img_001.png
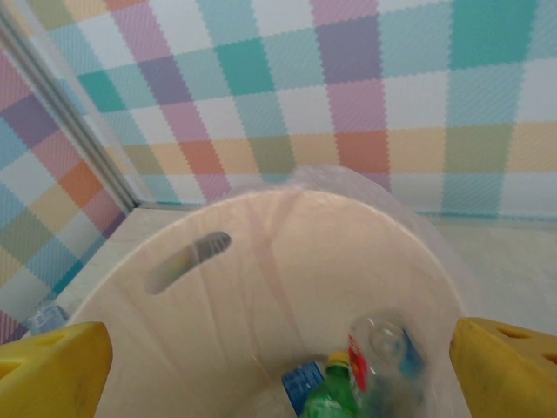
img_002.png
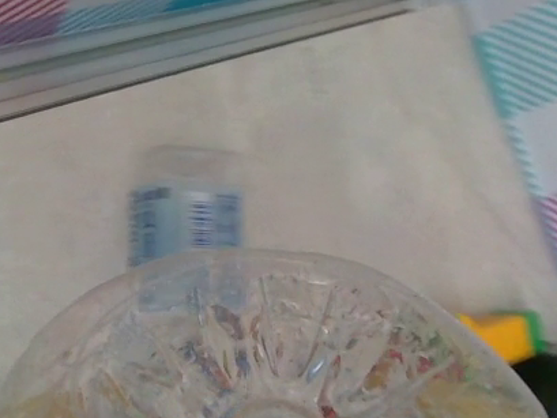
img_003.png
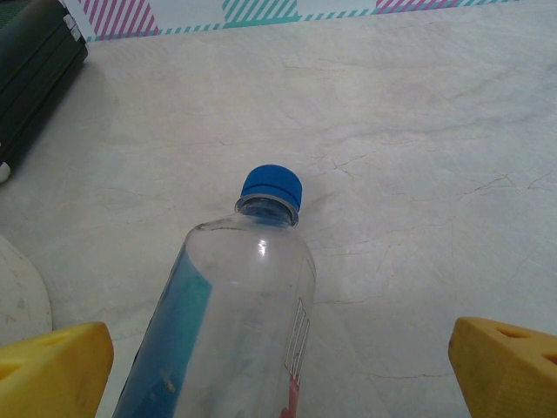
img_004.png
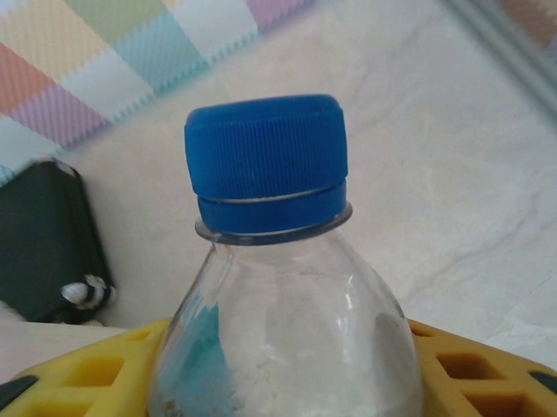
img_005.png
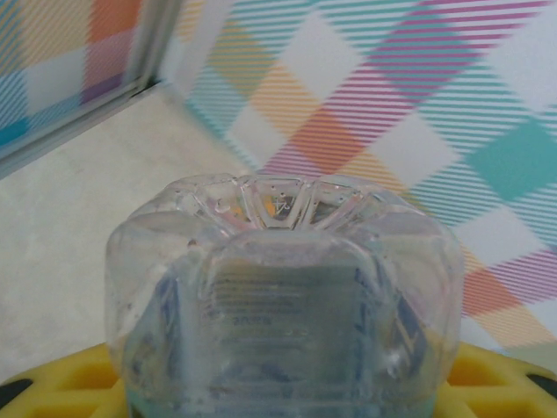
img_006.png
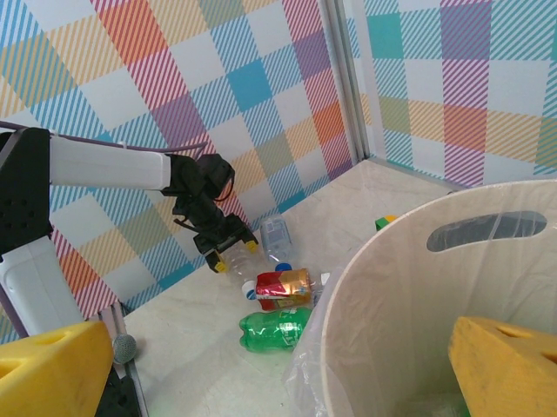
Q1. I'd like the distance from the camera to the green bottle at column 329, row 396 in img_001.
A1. about 33.8 centimeters

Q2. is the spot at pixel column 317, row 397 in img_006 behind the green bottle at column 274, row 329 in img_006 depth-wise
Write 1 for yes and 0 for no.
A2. 0

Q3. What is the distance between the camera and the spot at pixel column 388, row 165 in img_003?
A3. about 21.8 centimeters

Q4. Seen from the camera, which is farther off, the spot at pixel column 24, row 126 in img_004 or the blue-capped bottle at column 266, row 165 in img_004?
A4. the spot at pixel column 24, row 126 in img_004

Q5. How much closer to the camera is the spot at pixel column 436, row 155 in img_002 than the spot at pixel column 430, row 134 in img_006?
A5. 27.1 centimeters

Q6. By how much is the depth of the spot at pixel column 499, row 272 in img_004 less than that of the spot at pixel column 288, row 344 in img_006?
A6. 21.6 centimeters

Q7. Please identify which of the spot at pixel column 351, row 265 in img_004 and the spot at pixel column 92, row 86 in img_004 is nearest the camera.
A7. the spot at pixel column 351, row 265 in img_004

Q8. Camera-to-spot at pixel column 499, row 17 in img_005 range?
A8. about 33.8 centimeters

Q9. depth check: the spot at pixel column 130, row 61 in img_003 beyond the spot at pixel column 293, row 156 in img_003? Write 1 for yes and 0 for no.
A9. 1

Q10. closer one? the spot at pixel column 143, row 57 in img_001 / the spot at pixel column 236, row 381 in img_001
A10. the spot at pixel column 236, row 381 in img_001

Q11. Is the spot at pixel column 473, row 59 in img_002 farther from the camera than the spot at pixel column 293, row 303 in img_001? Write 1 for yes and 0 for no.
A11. 1

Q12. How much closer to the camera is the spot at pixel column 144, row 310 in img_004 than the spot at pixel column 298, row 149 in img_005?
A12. 16.4 centimeters

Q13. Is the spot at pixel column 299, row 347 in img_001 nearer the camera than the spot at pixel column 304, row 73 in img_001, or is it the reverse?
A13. the spot at pixel column 299, row 347 in img_001

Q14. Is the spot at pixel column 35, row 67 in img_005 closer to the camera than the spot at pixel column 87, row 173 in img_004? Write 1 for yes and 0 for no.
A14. 1

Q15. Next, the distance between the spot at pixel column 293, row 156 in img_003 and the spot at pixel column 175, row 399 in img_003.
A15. about 16.8 centimeters

